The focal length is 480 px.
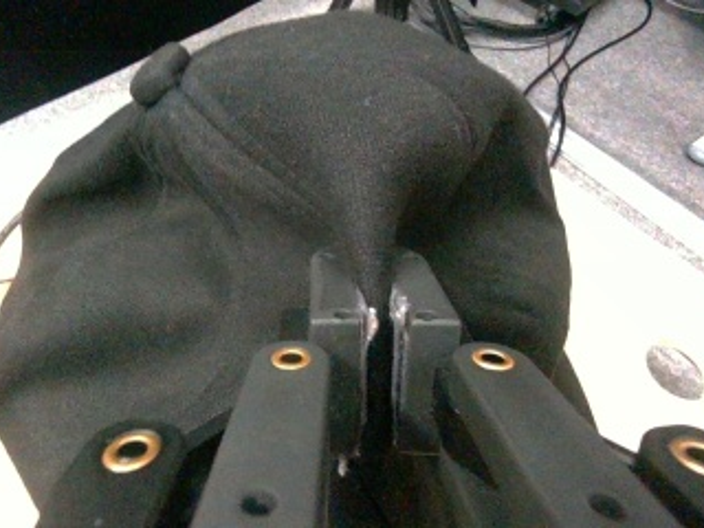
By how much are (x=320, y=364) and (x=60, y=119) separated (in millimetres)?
1448

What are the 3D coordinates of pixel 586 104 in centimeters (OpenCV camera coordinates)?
(66.6, -45.6, 141.1)

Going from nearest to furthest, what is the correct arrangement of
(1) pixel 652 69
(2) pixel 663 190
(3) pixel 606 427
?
1. (3) pixel 606 427
2. (2) pixel 663 190
3. (1) pixel 652 69

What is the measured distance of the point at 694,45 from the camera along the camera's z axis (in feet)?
5.003

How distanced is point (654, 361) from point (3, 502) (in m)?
0.510

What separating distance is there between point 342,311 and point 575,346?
0.369 m

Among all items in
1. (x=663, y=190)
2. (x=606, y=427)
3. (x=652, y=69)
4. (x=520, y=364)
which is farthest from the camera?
(x=652, y=69)

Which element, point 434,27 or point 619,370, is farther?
point 434,27

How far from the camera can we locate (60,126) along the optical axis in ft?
3.972

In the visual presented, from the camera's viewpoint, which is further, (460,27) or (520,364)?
(460,27)

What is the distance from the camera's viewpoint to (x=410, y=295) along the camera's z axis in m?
0.087

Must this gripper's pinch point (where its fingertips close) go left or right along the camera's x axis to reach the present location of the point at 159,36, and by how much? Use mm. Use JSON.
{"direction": "left", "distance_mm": 545}

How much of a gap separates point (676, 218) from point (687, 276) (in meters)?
0.930

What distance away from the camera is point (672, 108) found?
1.396 metres

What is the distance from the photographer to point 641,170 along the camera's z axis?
1289 millimetres

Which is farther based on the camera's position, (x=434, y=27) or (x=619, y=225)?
(x=434, y=27)

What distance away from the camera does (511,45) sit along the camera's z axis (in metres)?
1.559

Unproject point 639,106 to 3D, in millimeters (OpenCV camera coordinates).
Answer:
(806, -444, 1403)

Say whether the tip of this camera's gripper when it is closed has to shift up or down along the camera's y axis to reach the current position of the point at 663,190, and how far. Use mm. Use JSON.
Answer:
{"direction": "up", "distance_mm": 192}

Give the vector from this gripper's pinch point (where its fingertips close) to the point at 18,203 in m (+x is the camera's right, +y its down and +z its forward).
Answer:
(-0.351, -0.070, 0.363)

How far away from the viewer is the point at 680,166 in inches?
50.95

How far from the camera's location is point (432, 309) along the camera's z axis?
3.24 inches

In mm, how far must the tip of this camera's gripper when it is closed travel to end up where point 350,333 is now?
32

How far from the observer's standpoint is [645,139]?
1342 millimetres

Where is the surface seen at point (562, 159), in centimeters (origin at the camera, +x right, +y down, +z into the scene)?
(55.5, -27.8, 131.1)

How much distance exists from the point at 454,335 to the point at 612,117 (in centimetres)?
154.1

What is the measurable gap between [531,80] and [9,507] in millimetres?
1574
